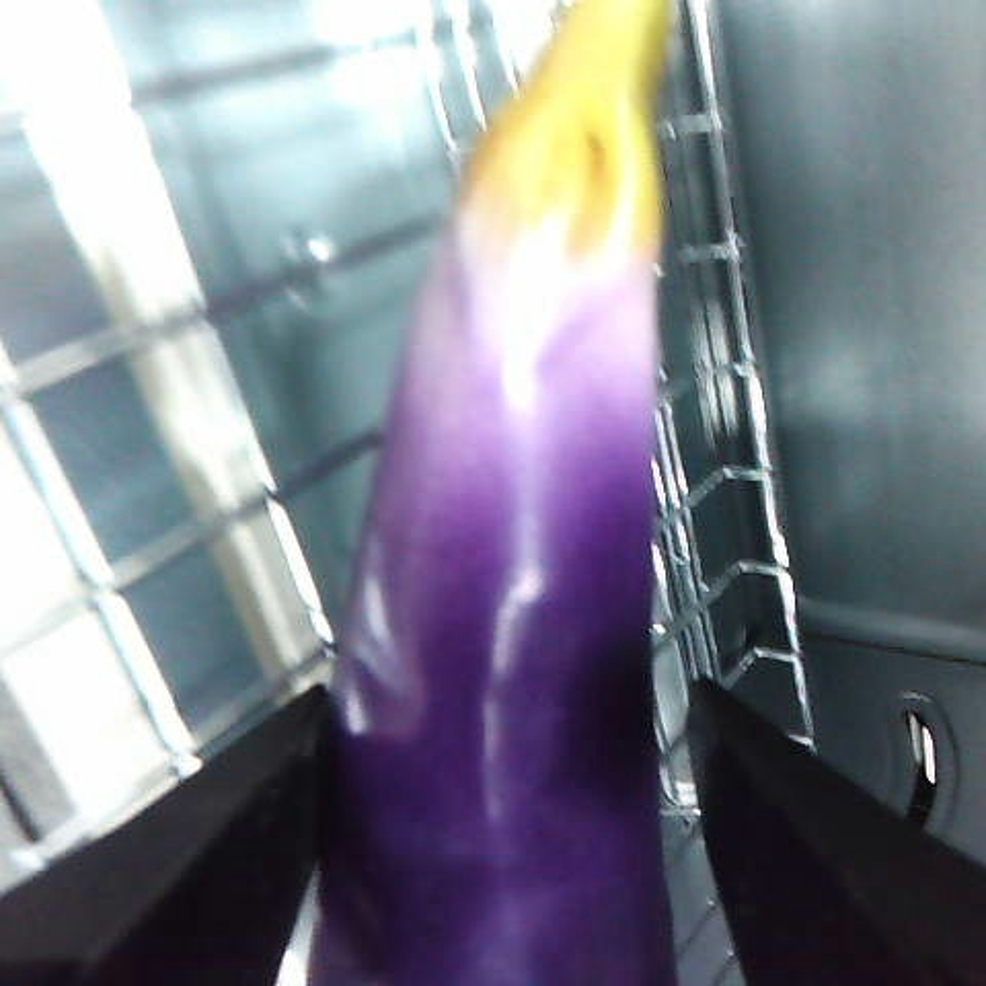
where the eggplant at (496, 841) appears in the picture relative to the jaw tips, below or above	below
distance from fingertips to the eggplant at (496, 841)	0.024m
